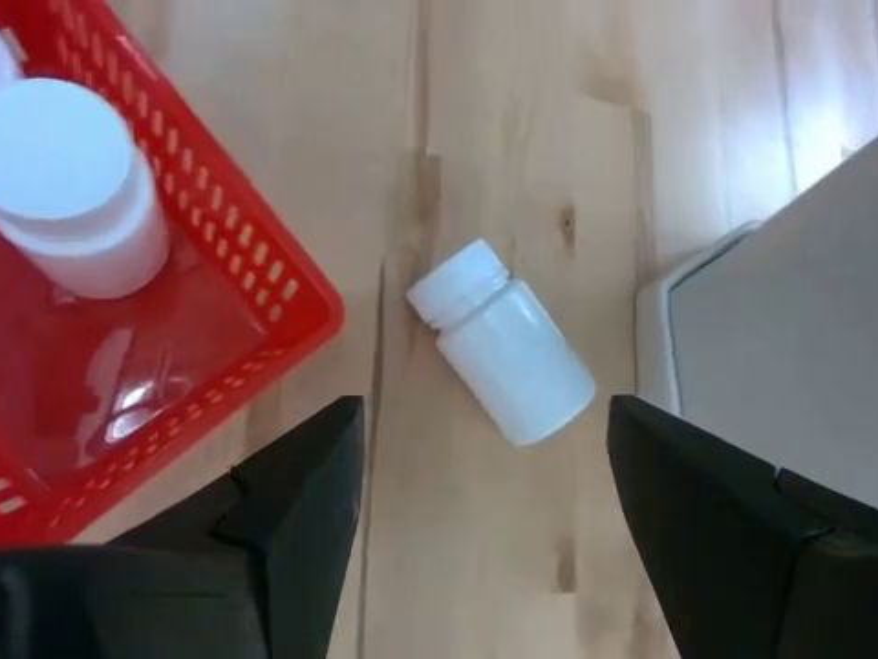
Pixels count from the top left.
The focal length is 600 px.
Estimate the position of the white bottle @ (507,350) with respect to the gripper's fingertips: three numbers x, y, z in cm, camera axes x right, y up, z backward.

(1.1, 1.0, -9.6)

